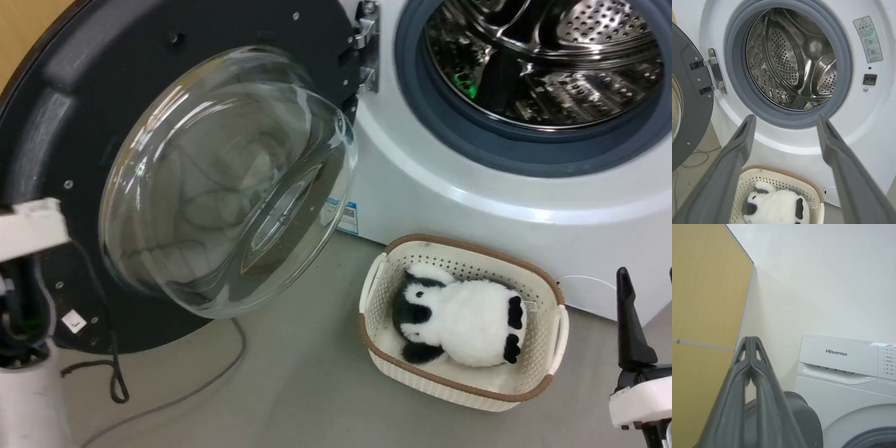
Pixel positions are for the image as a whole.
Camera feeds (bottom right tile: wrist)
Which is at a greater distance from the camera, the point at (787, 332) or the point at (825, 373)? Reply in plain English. It's the point at (787, 332).
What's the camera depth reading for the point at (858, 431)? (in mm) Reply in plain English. Somewhere near 431 mm.
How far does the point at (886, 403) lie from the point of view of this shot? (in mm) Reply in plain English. Maybe 423 mm.
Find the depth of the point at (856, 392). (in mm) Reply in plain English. Looks like 439 mm.
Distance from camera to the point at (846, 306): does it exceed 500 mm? yes
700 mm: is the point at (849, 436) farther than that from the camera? no
